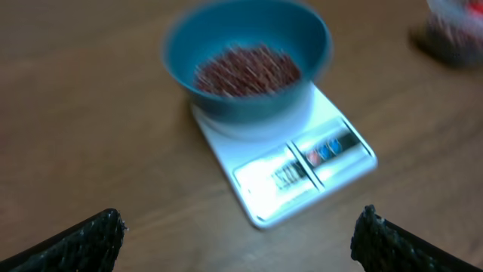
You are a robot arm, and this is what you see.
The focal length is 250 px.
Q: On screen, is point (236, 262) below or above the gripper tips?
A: below
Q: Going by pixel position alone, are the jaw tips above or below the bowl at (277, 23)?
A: below
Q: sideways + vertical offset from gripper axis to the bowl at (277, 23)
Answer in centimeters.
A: right 4.3 centimeters, up 6.6 centimeters
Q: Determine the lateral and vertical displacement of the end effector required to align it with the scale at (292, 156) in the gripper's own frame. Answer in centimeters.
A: right 5.4 centimeters, down 6.3 centimeters
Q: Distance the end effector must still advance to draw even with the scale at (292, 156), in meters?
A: ~0.158 meters
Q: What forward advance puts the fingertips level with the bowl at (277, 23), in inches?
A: ~10.3 inches
